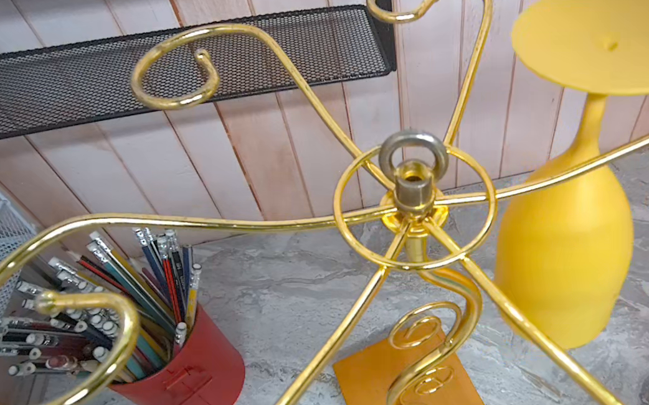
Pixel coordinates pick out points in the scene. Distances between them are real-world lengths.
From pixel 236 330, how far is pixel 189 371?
0.128 m

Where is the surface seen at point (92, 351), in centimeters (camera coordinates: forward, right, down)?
(30.8, -14.8, 9.5)

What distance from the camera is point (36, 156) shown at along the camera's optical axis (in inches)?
20.98

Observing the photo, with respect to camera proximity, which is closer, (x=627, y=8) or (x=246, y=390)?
(x=627, y=8)

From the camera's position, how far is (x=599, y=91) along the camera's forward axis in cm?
13.2

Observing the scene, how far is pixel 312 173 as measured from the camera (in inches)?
22.77

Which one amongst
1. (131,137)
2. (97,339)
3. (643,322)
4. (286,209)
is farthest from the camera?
(286,209)

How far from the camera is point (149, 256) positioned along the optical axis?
392mm

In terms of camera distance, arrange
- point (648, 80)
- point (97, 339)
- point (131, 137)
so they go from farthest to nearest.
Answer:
point (131, 137), point (97, 339), point (648, 80)

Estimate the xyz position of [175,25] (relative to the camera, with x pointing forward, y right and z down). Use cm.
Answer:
(45.8, -13.2, -15.1)

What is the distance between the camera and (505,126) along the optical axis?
0.555 metres

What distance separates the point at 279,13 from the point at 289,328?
300mm

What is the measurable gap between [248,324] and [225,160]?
0.187 m

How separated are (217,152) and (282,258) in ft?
0.459

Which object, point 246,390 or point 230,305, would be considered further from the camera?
point 230,305

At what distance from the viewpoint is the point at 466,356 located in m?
0.413

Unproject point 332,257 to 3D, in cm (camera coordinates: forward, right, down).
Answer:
(54.3, 1.3, 6.8)

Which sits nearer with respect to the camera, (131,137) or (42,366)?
(42,366)

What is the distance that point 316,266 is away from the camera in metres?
0.540

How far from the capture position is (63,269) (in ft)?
1.295

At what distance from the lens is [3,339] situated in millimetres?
342

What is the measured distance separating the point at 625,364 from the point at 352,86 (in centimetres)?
41.7

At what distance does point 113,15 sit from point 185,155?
5.75 inches
